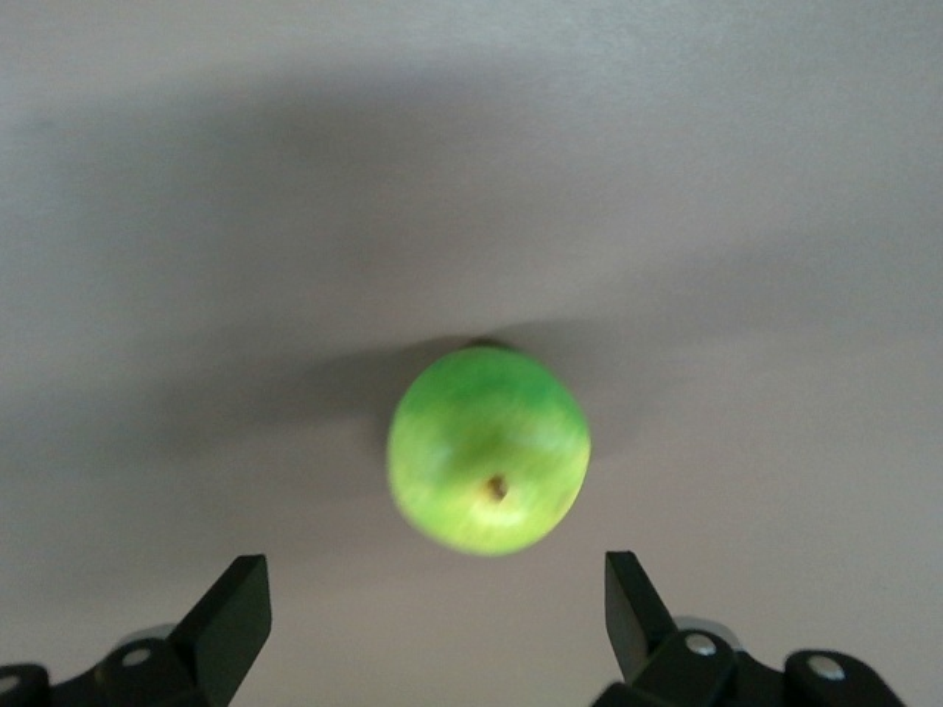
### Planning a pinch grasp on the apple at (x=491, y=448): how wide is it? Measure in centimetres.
7.8 centimetres

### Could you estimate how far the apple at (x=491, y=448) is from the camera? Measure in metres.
0.210 metres

